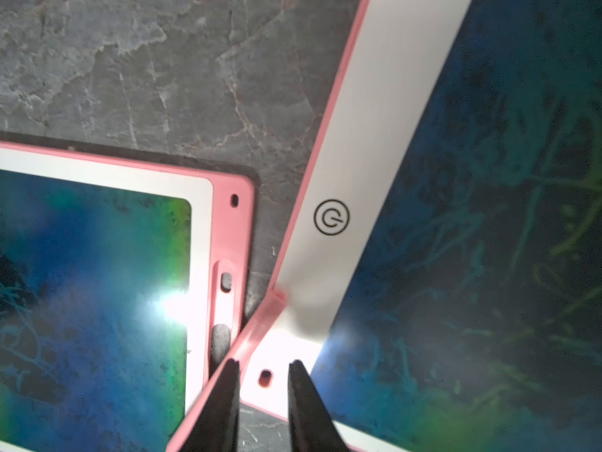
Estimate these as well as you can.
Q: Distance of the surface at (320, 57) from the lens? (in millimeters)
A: 86 millimeters
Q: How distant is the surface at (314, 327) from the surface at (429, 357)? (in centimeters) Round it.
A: 5 centimeters
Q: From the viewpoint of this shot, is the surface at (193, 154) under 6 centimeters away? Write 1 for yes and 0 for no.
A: 0
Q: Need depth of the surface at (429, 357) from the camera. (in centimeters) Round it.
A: 11 centimeters
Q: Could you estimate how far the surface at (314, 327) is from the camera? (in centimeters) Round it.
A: 11 centimeters
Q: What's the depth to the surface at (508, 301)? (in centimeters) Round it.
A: 10 centimeters
